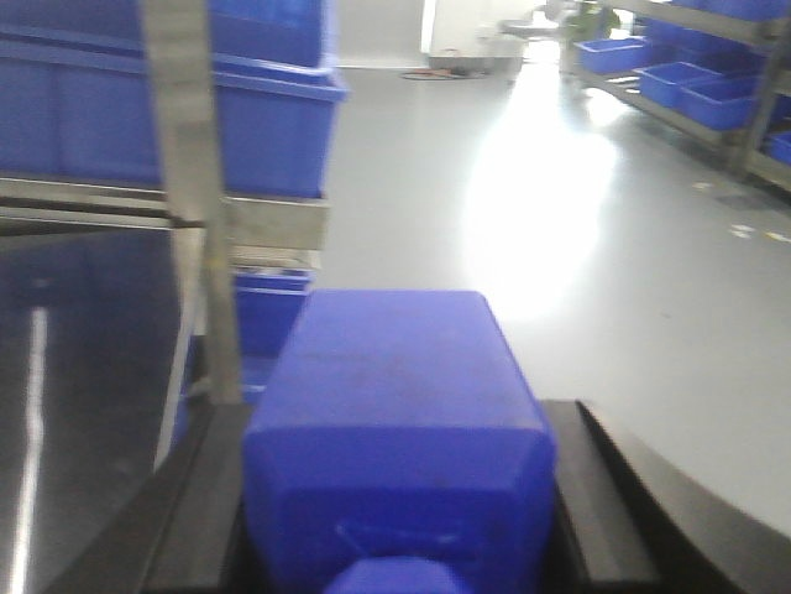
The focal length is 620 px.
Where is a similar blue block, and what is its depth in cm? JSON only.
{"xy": [396, 385], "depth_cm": 9.2}
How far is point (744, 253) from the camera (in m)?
2.238
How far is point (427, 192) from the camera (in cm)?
261.7
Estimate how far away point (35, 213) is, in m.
0.697
